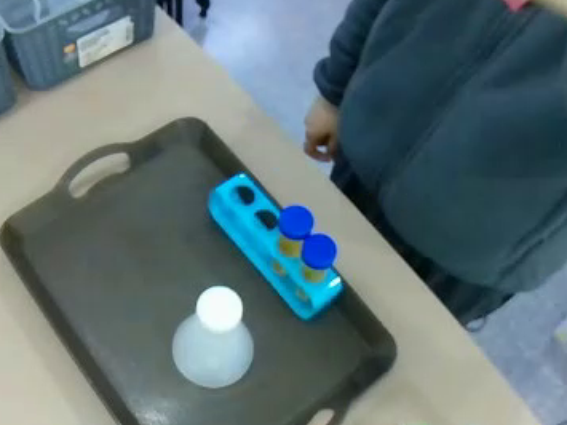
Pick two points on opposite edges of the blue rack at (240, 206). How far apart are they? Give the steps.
Actual size ~ 17.4 cm
Opposite edges: (219, 185), (327, 305)
Size in pixels = sqrt((327 - 219)**2 + (305 - 185)**2) = 161 px
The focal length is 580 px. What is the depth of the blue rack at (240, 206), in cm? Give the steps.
Depth = focal length * actual size / size in pixels = 580 * 17.4 / 161 = 62.7 cm
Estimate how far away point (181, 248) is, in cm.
65.6
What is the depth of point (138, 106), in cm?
73.6
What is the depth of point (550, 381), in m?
1.58
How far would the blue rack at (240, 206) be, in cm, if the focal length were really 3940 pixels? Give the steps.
Depth = focal length * actual size / size in pixels = 3940 * 17.4 / 161 = 425.8 cm
